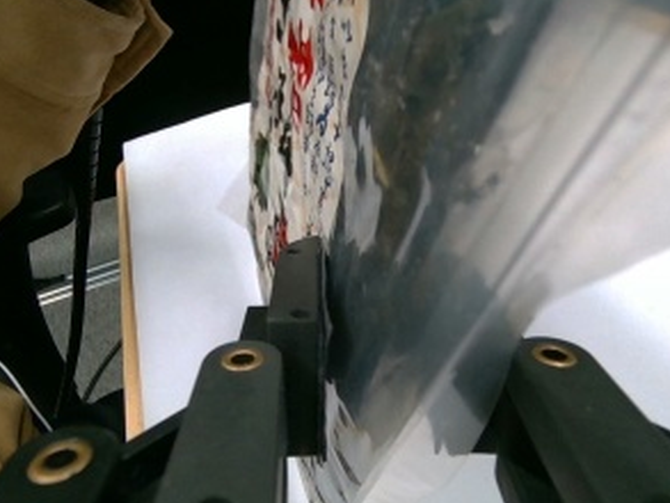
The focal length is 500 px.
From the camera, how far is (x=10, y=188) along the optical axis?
315mm

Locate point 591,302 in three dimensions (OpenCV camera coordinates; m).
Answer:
(0.137, 0.028, 0.269)

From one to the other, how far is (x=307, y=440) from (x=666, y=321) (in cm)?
24.5

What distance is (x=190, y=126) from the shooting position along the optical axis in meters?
0.475

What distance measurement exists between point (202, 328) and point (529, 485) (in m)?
0.251

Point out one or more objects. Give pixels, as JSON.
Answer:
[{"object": "bag", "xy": [479, 140]}]

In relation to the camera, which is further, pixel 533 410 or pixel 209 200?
pixel 209 200

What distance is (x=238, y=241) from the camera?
0.347 m

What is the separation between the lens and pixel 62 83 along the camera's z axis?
27.3 cm

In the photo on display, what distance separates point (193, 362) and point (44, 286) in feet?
4.352

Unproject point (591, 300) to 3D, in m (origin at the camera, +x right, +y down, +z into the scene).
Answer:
(0.138, 0.026, 0.270)

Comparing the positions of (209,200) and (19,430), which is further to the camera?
(209,200)

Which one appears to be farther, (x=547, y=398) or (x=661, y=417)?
(x=661, y=417)

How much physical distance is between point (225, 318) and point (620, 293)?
0.223 meters

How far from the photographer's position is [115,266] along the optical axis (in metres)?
1.373

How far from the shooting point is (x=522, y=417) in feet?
0.219

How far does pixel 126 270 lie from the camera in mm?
347

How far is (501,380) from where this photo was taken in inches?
2.92
